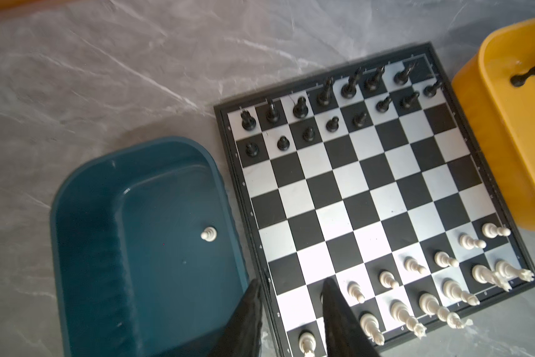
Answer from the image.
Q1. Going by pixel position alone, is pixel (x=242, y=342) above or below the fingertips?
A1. below

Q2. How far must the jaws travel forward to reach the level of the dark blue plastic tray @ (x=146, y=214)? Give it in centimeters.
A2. 15.5 cm

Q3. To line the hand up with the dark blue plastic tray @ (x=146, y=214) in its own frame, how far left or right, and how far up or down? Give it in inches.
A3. left by 7.2 in, then down by 3.0 in

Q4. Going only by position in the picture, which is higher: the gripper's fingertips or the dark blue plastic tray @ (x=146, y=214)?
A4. the dark blue plastic tray @ (x=146, y=214)

